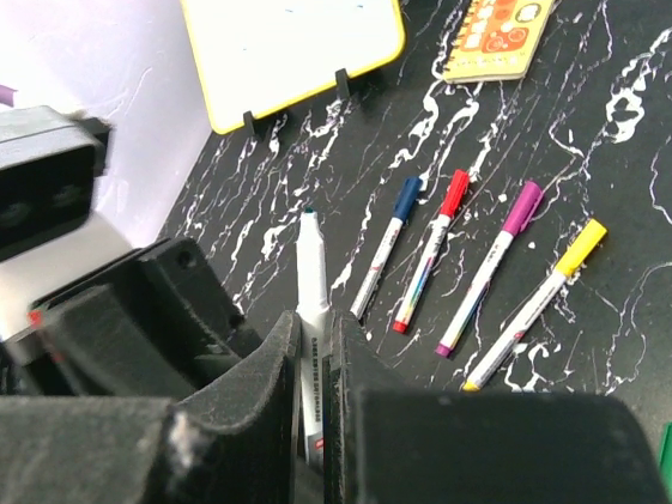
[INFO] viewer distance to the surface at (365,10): 0.480 m
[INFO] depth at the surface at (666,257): 0.274 m
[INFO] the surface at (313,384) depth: 0.142 m
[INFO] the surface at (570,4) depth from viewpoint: 0.392 m
